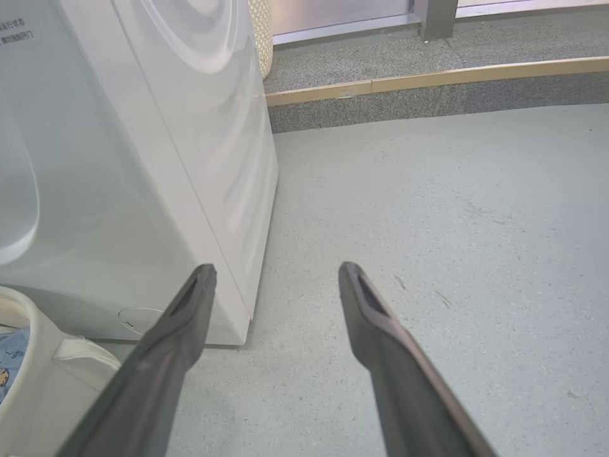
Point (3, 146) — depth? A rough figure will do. 21cm
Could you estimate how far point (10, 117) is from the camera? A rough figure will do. 18cm
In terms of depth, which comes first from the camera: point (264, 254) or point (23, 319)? point (23, 319)
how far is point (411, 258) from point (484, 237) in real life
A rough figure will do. 13cm
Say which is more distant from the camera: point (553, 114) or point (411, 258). point (553, 114)
